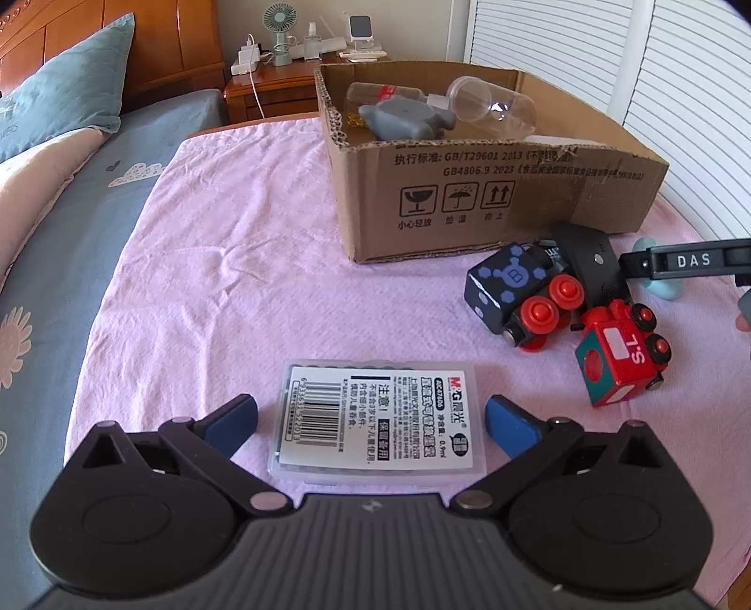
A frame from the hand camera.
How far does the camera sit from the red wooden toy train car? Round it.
Approximately 0.13m
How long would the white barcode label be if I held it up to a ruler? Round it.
Approximately 0.08m
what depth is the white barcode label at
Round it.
Approximately 0.15m
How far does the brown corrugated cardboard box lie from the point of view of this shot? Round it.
Approximately 0.18m
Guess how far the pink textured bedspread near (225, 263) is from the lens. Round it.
Approximately 0.20m
